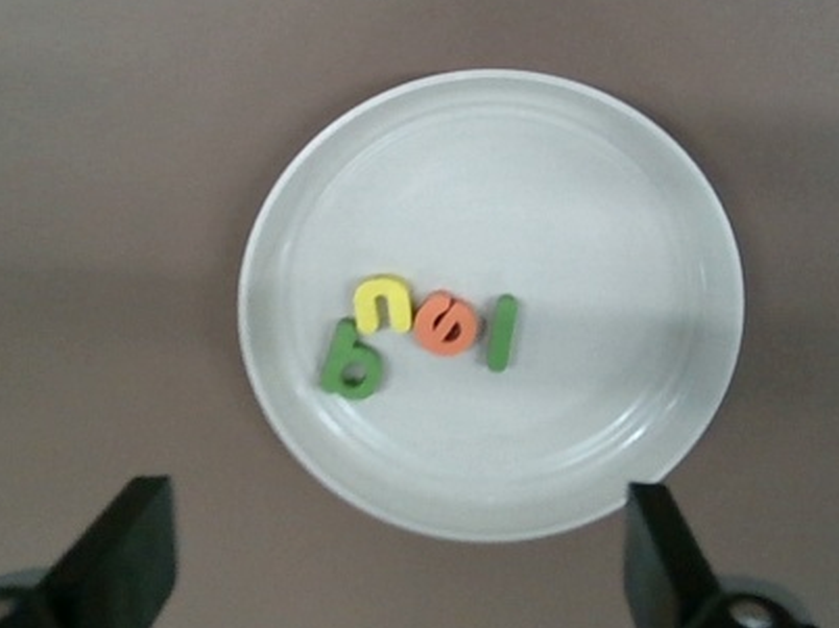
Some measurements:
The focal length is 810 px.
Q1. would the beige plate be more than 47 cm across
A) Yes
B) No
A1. B

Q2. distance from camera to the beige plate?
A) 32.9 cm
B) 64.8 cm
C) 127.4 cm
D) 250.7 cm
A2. A

